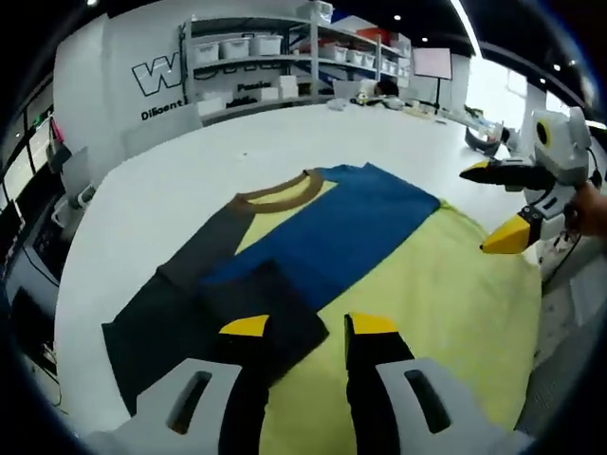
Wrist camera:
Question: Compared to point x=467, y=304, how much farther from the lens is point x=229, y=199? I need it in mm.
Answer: Depth difference is 139 mm.

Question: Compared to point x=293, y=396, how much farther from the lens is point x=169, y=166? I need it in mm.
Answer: Depth difference is 321 mm.

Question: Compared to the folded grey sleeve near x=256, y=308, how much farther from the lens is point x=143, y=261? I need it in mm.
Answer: Depth difference is 39 mm.

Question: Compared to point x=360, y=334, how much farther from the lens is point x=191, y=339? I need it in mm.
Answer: Depth difference is 39 mm.

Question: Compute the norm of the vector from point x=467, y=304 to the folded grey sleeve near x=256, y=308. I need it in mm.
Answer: 194 mm or so.

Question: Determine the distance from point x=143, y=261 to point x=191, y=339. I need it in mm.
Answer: 137 mm or so.

